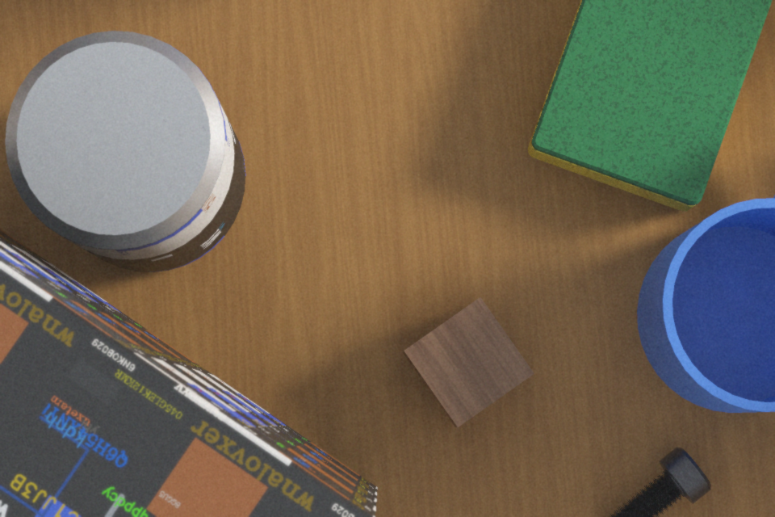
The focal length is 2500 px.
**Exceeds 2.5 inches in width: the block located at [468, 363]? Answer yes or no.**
no

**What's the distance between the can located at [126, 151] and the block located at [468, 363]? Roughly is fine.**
roughly 6 inches

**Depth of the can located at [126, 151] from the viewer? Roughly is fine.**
roughly 29 inches

